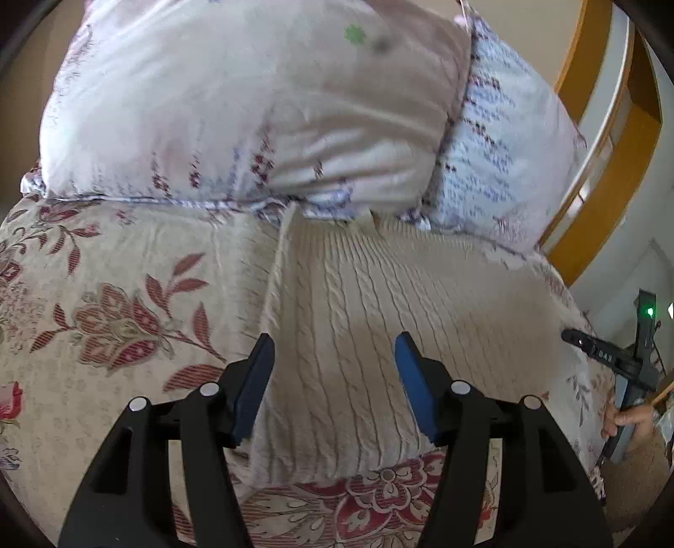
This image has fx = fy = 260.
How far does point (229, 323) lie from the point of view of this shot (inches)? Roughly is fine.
about 7 inches
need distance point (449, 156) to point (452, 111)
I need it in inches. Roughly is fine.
about 3 inches
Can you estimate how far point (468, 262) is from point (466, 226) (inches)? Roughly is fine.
about 4 inches
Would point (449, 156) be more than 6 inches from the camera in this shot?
yes
